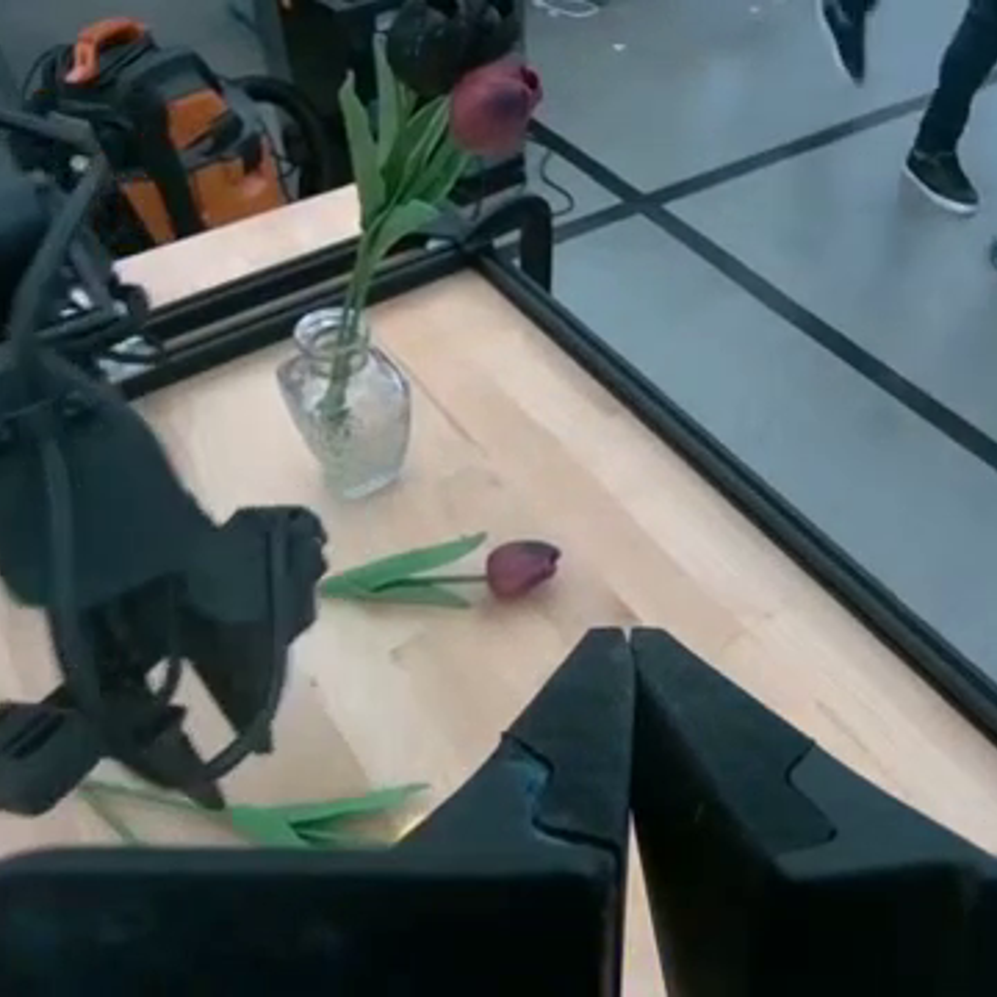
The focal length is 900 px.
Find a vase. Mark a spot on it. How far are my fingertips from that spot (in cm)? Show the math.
Where the fingertips would meet: pixel (633, 657), depth ≈ 10.9 cm
Vase: pixel (342, 383), depth ≈ 55.1 cm
Forward = object depth - fingertip depth = 55.1 - 10.9 = 44.2 cm
Right of the fingertips ≈ -13.7 cm
Down from the fingertips ≈ -9.3 cm
Total distance = √(forward² + right² + down²) = √(44.2² + (-13.7)² + (-9.3)²) = 47.2 cm
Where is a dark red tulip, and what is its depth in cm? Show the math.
Pixel: (522, 563)
Opposite edges: (486, 570), (555, 570)
Apparent size = 555 - 486 = 69 px
Physical size ≈ 4.3 cm
Distance from the camera = focal length × physical size / apparent size = 900 × 4.3 / 69 = 56.1 cm
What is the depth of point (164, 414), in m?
0.675
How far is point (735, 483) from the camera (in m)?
0.615
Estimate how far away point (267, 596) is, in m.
0.345
